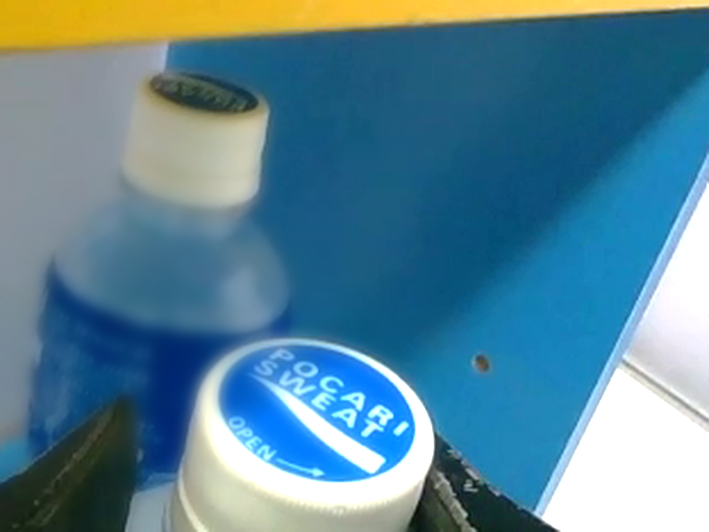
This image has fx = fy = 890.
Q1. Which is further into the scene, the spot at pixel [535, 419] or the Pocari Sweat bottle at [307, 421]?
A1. The spot at pixel [535, 419]

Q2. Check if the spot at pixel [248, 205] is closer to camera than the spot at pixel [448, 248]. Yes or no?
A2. Yes

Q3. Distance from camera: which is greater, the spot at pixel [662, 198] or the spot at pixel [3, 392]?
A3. The spot at pixel [3, 392]

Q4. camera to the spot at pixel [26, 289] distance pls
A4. About 0.361 metres

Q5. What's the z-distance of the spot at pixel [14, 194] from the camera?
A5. About 0.338 metres

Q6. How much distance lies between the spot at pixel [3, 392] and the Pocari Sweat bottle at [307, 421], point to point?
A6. About 0.310 metres

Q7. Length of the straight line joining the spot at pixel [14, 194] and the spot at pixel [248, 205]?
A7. About 0.170 metres

